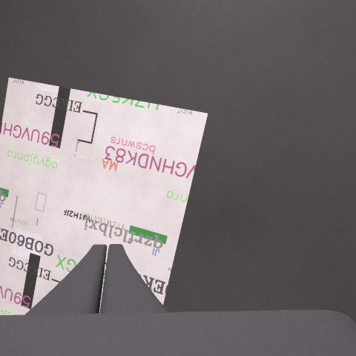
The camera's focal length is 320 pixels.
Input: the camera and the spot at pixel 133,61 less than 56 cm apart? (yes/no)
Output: yes
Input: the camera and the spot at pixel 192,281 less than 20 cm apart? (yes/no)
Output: no
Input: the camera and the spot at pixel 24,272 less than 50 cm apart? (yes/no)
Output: yes
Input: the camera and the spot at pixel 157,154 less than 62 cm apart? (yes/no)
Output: yes
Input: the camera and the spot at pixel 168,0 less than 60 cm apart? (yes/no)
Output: yes
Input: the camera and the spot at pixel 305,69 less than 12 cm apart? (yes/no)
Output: no
